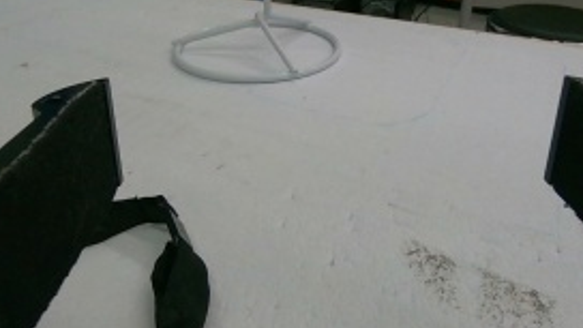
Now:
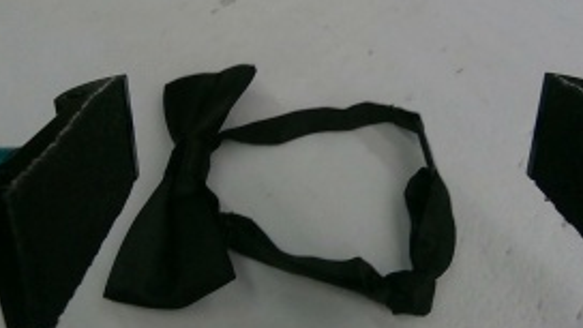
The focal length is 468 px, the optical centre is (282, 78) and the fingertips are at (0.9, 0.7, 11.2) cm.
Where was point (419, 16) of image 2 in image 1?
[181, 135]
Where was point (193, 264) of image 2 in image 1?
out of view
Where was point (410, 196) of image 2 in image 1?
[156, 279]
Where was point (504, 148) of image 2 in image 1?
[266, 216]
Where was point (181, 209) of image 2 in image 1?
out of view
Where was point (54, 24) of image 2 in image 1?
out of view
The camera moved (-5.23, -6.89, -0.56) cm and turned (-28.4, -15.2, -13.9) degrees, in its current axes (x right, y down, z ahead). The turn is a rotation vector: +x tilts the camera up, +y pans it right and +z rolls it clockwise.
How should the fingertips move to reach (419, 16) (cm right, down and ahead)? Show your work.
Same point in image 1: (181, 135)
Lens distortion: small
Corrected for the turn = (181, 135) rotated by (28.4, 15.2, 13.9) degrees = (324, -116)
Parallax in y = -116 - 16 = -132 px
Pixels from centre = -116 - 78 = -194 px
Depth = (focal length * move down - pixels from centre * move ahead) / parallax = (468 * (-6.89) - (-194) * (-0.56)) / (-132) = (-3224.52 - 108.64) / (-132) = -3333.16 / (-132) = 25.3 cm
Right of the camera = (x - centre x) * depth / focal length = (419 - 282) * 25.3 / 468 = 7.4 cm
Down from the camera = (y - centre y) * depth / focal length = (16 - 78) * 25.3 / 468 = -3.4 cm
From the fingertips = (right, down, depth) - fingertips = (7.4, -3.4, 25.3) - (0.9, 0.7, 11.2) = (6.5, -4.1, 14.1) cm
Between the fingers? no
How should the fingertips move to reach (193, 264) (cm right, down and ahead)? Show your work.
Same point in image 1: out of view, so can't triangulate
Estimated depth ≈ 15.9 cm
Right of the camera = (x - centre x) * depth / focal length = (193 - 282) * 15.9 / 468 = -3.0 cm
Down from the camera = (y - centre y) * depth / focal length = (264 - 78) * 15.9 / 468 = 6.3 cm
From the fingertips = (right, down, depth) - fingertips = (-3.0, 6.3, 15.9) - (0.9, 0.7, 11.2) = (-3.9, 5.6, 4.7) cm
Between the fingers? no
